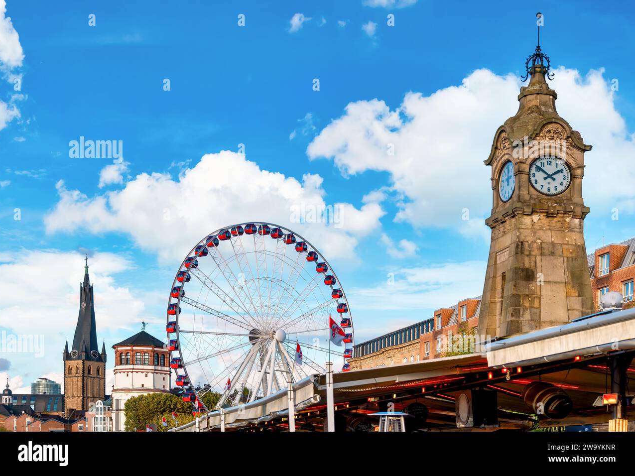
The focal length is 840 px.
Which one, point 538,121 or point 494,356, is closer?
point 494,356

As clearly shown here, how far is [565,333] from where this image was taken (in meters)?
16.3

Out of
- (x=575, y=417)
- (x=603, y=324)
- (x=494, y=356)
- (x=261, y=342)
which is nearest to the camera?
(x=603, y=324)

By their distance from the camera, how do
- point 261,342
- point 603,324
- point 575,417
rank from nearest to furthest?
point 603,324
point 575,417
point 261,342

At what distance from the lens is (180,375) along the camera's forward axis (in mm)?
60866

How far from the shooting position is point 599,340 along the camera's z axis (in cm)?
1542

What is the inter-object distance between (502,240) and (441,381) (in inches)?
452

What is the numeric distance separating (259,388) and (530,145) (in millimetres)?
32313

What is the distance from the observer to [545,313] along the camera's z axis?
104 ft

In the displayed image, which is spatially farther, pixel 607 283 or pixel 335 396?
pixel 607 283

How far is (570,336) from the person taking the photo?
638 inches

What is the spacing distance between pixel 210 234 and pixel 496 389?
3870 centimetres

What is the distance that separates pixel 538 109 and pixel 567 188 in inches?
147

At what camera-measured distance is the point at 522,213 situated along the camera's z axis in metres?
32.1

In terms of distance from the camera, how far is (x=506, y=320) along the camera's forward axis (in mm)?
31819

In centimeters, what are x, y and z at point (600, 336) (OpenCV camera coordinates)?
(522, 181, 1540)

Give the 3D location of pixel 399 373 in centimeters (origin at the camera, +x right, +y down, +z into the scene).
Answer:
(211, 349, 2146)

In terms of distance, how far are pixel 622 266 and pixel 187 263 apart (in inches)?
1353

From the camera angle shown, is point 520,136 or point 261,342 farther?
point 261,342

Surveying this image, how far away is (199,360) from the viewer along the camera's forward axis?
59.6 metres

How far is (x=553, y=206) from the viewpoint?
3235 cm

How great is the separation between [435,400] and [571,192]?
993 cm

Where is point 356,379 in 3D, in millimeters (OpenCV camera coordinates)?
(1042, 3791, 22423)
